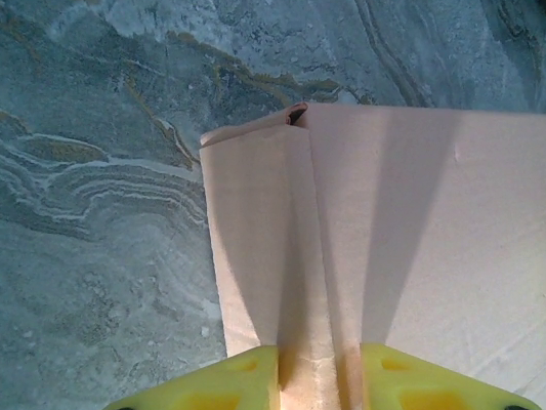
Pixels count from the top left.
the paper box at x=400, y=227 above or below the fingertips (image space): above
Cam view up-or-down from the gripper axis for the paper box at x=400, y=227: up
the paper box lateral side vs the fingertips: right
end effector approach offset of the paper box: 2 centimetres
